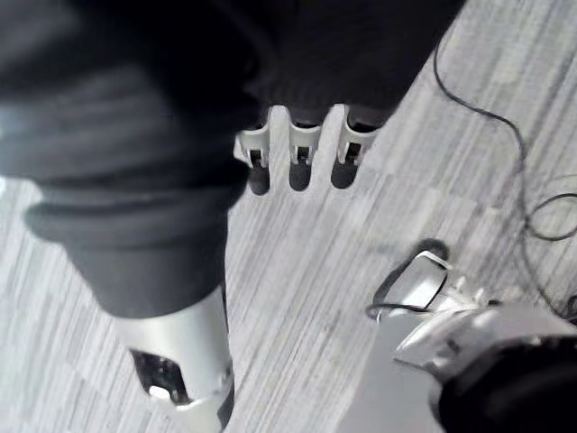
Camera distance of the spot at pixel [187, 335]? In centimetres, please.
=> Seen from the camera, the spot at pixel [187, 335] lies at a depth of 7.2 cm.
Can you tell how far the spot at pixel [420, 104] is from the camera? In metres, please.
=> Along the camera's viewing axis, the spot at pixel [420, 104] is 0.567 m out.
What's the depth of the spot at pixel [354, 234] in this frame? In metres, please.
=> The spot at pixel [354, 234] appears at a camera distance of 0.612 m.
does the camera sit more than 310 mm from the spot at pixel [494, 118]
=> yes
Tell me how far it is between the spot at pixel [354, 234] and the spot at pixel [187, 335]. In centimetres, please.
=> The estimated distance from the spot at pixel [187, 335] to the spot at pixel [354, 234] is 57.4 cm.
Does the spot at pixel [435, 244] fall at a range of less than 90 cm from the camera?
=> yes
